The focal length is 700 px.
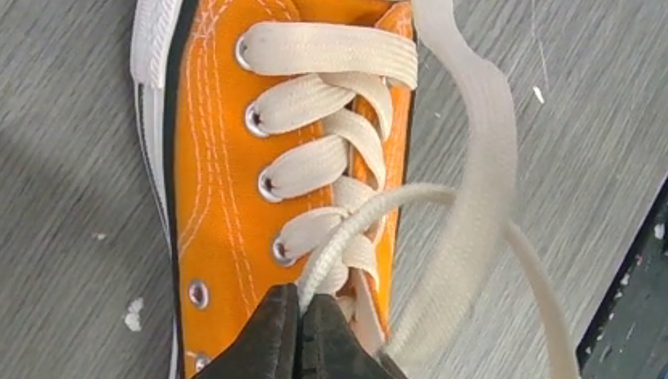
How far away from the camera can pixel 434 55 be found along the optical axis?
0.262 m

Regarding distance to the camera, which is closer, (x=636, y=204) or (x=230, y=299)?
(x=230, y=299)

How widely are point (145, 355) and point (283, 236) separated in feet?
0.238

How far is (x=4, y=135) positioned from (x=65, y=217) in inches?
1.11

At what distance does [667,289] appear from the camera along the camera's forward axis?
35.4cm

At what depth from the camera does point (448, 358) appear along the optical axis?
0.929 ft

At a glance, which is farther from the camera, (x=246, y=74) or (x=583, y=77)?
(x=583, y=77)

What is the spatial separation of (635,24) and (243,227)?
0.230 meters

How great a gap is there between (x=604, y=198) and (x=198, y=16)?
0.719 feet

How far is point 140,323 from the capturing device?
0.699 ft

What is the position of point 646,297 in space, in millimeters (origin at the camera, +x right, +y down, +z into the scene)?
(155, 54, 346)

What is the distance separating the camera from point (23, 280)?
19.4cm

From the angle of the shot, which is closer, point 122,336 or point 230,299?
point 230,299

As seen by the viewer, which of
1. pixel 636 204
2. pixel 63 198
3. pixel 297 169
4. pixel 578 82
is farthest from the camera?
pixel 636 204

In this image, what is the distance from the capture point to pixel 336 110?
0.598ft

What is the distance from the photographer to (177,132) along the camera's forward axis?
187mm

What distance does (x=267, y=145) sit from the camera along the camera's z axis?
181 mm

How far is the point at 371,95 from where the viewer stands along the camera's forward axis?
186 millimetres

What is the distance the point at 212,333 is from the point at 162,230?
1.87 inches

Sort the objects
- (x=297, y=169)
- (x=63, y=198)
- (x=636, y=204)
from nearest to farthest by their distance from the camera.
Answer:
(x=297, y=169) < (x=63, y=198) < (x=636, y=204)

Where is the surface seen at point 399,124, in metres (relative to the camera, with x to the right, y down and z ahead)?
(0.018, -0.018, 0.199)

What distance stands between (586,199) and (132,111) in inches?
8.20

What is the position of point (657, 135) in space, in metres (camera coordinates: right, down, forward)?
(0.155, -0.026, 0.340)
